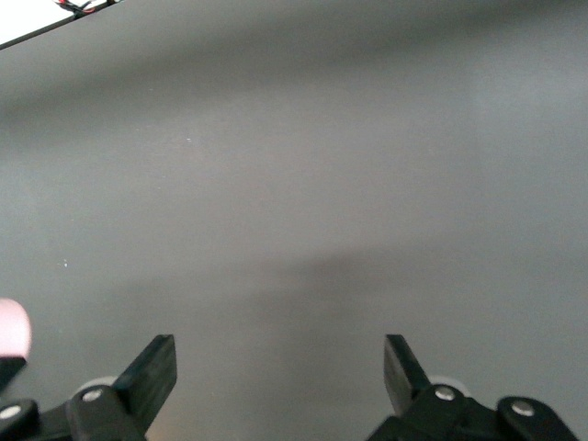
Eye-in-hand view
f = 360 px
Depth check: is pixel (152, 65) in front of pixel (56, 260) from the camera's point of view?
yes
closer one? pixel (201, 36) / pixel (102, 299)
pixel (201, 36)
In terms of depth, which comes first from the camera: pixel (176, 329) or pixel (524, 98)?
pixel (524, 98)
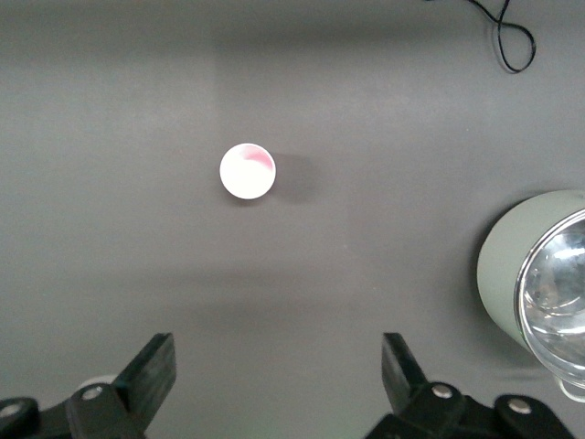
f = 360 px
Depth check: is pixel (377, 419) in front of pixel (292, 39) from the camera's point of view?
no
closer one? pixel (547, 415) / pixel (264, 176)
pixel (547, 415)
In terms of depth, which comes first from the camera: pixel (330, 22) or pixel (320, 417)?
pixel (330, 22)
